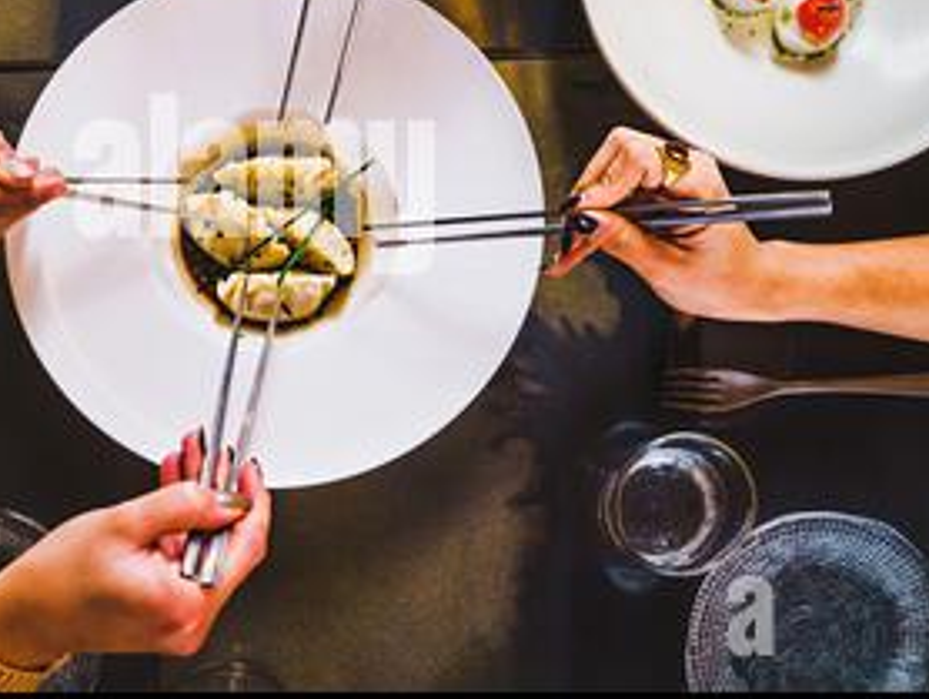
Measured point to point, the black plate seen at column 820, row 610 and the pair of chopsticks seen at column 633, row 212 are 25.3 cm apart.
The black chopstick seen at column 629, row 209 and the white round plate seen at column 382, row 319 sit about 13.8 cm from each other.
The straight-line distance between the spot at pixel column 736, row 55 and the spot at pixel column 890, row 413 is 21.5 cm.
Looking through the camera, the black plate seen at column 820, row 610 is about 108.2 cm away.
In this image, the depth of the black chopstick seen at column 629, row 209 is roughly 101.8 cm.
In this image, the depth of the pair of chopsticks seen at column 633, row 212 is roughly 101.5 cm.
